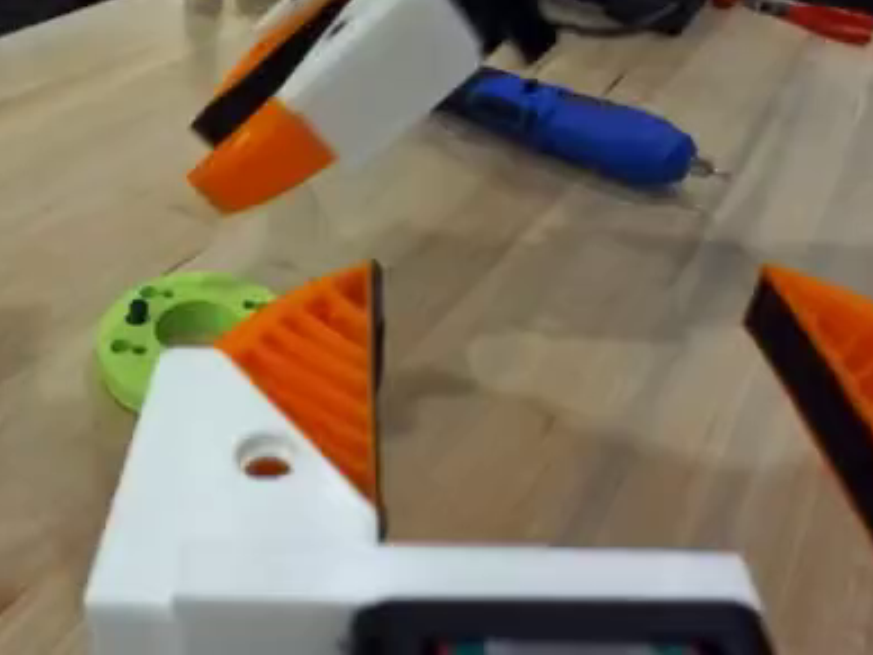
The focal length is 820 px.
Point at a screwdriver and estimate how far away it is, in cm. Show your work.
Pixel: (592, 133)
Edges: (571, 161), (594, 100)
Span in the image = sqrt((594 - 571)^2 + (161 - 100)^2) = 65 px
Real span: about 4.3 cm
Depth = focal length * real span / span in the image = 820 * 4.3 / 65 = 54.2 cm
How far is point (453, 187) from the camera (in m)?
0.536
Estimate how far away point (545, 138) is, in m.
0.559
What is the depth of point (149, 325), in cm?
38.3
